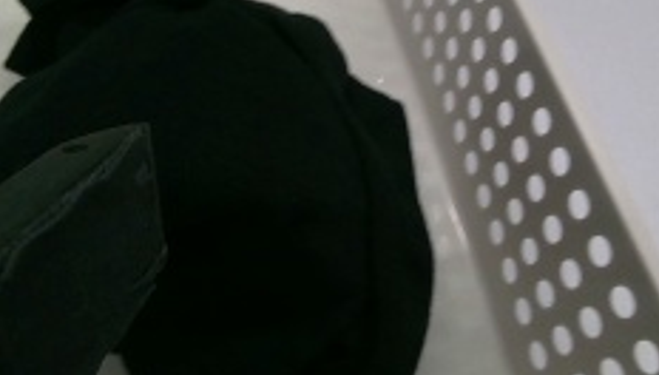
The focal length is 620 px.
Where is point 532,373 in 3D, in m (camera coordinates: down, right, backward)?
(0.061, 0.066, -0.199)

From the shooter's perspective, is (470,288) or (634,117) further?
(634,117)

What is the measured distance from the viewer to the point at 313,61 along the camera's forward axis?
20.4 cm

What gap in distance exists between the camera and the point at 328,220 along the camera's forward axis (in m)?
0.17

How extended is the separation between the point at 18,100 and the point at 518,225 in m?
0.15

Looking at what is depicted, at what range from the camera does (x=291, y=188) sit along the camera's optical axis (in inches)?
6.63

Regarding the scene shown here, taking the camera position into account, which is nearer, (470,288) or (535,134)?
(535,134)

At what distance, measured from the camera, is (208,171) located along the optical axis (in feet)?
0.53

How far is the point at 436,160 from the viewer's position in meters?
0.25

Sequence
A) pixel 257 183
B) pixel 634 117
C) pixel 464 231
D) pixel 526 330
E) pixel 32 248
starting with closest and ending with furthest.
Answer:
1. pixel 32 248
2. pixel 257 183
3. pixel 526 330
4. pixel 464 231
5. pixel 634 117

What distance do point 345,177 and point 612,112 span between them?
0.18 metres

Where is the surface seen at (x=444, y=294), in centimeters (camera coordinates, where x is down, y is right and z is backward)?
(3.9, 4.3, -22.6)

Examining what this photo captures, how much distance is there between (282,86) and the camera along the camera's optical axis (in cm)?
18.3

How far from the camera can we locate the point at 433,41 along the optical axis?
10.03 inches

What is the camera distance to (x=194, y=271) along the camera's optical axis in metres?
0.17

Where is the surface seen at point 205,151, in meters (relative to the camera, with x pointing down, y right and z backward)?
(-0.009, -0.031, -0.164)

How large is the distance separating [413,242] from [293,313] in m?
0.05

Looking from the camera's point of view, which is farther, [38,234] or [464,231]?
[464,231]

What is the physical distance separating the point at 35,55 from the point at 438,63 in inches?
5.86

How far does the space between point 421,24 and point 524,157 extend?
96 mm

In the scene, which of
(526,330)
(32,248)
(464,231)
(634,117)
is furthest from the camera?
(634,117)

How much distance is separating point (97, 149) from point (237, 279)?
8.6cm

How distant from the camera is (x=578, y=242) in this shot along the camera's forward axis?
6.70 inches
